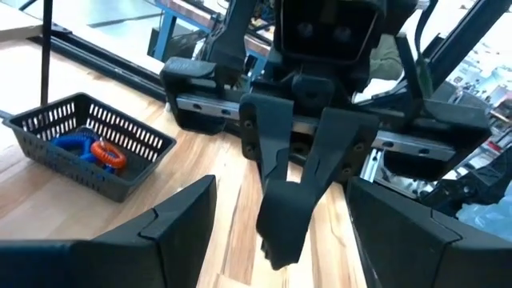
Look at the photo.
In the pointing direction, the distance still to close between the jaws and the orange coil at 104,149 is 224 millimeters.
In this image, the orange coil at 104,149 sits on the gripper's left.
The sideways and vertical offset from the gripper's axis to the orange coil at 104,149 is 215 millimeters to the left and 66 millimeters down.
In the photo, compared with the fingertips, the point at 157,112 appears higher.
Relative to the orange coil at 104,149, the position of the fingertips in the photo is lower.
